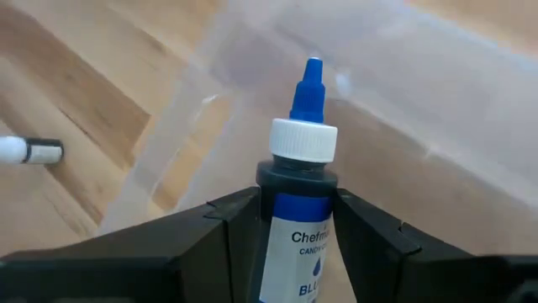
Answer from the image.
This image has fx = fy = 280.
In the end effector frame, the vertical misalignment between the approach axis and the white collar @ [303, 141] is 0.026 m up.
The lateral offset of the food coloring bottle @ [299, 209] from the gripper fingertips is 0.002 m to the left.
